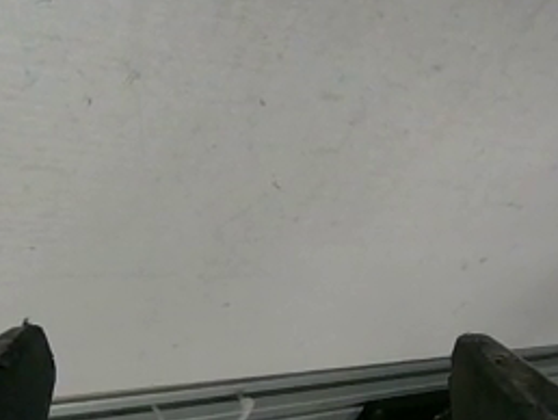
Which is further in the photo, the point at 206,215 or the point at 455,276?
the point at 455,276

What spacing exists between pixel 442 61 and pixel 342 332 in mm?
215

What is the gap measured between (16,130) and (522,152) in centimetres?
30.9

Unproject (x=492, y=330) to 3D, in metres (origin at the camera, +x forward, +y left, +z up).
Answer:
(0.680, -0.172, -0.097)

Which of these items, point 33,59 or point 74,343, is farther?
point 74,343

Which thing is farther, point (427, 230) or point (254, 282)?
point (427, 230)

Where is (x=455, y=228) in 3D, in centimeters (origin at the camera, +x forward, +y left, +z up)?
(53.8, -11.1, -1.2)

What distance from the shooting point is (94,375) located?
462mm

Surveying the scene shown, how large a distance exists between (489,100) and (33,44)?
25.3 centimetres

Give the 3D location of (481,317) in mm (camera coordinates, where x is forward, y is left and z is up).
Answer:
(653, -156, -83)

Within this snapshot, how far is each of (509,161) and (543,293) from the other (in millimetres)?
204

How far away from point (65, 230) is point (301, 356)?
0.23m

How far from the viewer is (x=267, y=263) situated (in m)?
0.47

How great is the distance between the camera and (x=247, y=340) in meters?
0.51

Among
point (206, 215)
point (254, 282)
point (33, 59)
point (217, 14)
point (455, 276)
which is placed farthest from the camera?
point (455, 276)

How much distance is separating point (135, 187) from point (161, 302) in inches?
3.50

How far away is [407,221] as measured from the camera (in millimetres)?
506

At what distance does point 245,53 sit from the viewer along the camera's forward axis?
35.4 centimetres

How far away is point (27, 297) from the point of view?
0.39m

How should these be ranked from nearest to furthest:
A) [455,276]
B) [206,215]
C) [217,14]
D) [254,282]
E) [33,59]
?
[33,59] → [217,14] → [206,215] → [254,282] → [455,276]

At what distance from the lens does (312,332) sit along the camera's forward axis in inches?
21.40

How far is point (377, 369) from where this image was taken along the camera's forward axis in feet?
2.06

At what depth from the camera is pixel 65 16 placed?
0.30 metres
